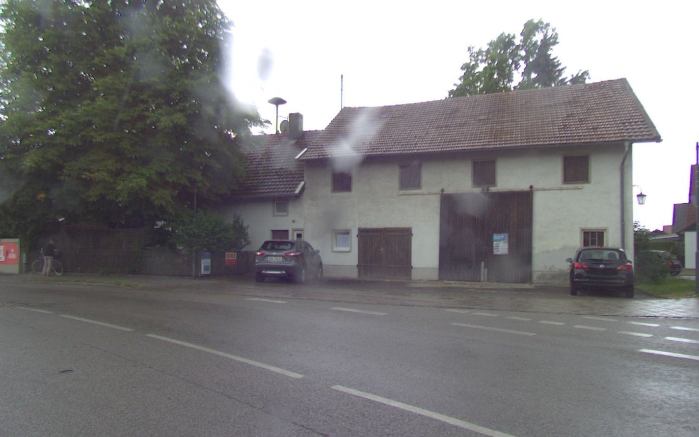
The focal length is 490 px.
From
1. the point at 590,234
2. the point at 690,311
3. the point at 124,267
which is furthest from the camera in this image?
the point at 124,267

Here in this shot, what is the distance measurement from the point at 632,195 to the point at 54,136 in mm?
21934

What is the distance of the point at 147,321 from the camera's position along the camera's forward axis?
9215mm

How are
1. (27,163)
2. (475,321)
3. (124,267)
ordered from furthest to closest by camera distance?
(124,267), (27,163), (475,321)

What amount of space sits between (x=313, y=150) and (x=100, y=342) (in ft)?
38.6

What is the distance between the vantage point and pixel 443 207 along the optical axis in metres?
20.4

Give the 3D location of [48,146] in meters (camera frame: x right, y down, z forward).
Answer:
(-10.81, -2.52, 17.53)

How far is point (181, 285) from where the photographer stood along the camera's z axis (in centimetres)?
1732

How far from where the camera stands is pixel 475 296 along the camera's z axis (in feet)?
44.6

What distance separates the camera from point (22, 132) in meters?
19.4

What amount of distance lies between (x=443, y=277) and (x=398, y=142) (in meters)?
6.03

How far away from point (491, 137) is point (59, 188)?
59.6 ft

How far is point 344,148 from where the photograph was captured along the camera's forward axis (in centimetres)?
2222

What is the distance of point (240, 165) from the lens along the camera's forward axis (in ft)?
72.5

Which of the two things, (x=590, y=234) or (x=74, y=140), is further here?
(x=590, y=234)

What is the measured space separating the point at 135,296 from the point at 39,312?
3.35 metres

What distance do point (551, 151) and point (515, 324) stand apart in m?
12.4

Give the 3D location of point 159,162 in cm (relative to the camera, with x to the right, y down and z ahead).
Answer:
(-706, -201, 1814)

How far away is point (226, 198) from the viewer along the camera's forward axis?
2335 centimetres

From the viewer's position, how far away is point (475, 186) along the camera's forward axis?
66.0ft

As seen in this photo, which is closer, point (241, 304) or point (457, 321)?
point (457, 321)

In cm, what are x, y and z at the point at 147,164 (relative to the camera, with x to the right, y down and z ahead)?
(-842, -220, 2045)
